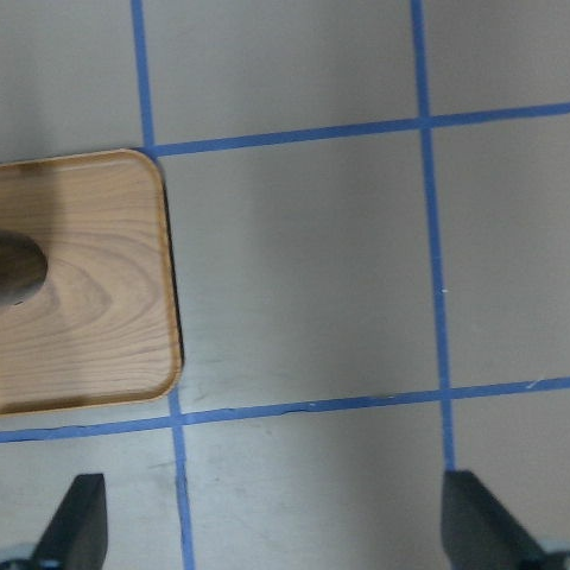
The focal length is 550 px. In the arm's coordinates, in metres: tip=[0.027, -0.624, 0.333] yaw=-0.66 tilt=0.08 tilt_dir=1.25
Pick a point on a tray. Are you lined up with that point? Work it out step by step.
Tray: at (83, 346)
Going straight down, the gripper lands at: (251, 338)
Gap right in the picture: about -0.151 m
Gap up in the picture: about -0.004 m
Picture right, in the arm's axes = (cos(yaw), sin(yaw)) = (cos(-0.66), sin(-0.66)) = (0.790, -0.613)
Picture up, in the arm's axes = (-sin(yaw), cos(yaw)) = (0.613, 0.790)
Move = gap right * picture right + gap up * picture up = -0.151 * (0.790, -0.613) + (-0.004) * (0.613, 0.790) = (-0.122, 0.089) m
Target = tip + move = (0.027, -0.624) + (-0.122, 0.089) = (-0.095, -0.535) m
Length of the move = sqrt((-0.122)^2 + 0.089^2) = 0.151 m
Lined up (within 0.02 m)? 0.151 >= 0.02, so no
